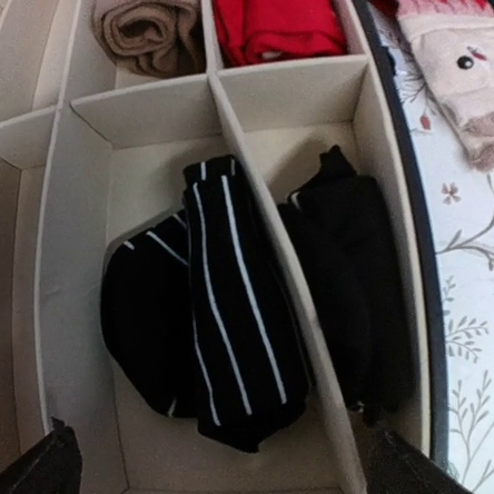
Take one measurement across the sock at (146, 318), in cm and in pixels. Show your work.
True size ≈ 7.0 cm
Endpoints: (142, 232), (151, 407)
Apparent size = √((151 − 142)² + (407 − 232)²) = 175 px
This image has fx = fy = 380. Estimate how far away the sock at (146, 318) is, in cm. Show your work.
Distance = focal length × true size / apparent size = 380 × 7.0 / 175 = 15.2 cm
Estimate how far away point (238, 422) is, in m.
0.12
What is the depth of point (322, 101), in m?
0.14
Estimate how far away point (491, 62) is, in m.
0.14
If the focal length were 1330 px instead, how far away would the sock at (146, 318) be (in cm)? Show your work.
Distance = focal length × true size / apparent size = 1330 × 7.0 / 175 = 53.2 cm
